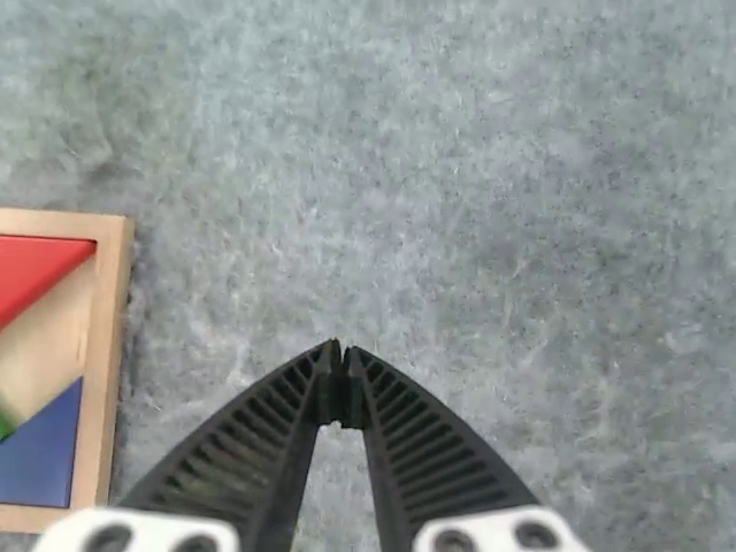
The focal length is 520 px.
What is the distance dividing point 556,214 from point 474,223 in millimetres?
34

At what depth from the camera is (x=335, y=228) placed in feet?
0.695

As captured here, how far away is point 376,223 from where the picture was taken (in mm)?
213

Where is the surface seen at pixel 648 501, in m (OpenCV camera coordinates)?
(0.105, 0.088, 0.203)

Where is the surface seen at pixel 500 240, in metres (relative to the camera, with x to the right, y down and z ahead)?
(0.050, -0.015, 0.212)

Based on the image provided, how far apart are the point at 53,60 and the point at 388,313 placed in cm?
17.6

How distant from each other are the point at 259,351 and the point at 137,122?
4.23 inches

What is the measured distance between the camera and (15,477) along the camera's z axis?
19.4cm

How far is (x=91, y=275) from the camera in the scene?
20.5cm

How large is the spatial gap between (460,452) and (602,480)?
14.1cm

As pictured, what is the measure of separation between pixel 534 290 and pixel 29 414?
204 mm

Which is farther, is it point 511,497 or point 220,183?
point 220,183

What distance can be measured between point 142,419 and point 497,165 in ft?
0.575

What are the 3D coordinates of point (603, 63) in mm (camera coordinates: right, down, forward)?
(95, -90, 221)

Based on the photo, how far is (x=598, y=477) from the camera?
0.203m

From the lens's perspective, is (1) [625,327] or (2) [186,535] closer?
(2) [186,535]

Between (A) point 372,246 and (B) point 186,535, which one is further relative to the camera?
(A) point 372,246

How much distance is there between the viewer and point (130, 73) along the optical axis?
21.7cm

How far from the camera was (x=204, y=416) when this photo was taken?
20.4 centimetres

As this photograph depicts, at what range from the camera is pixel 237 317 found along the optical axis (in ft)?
0.679

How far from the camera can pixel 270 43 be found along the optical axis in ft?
0.721
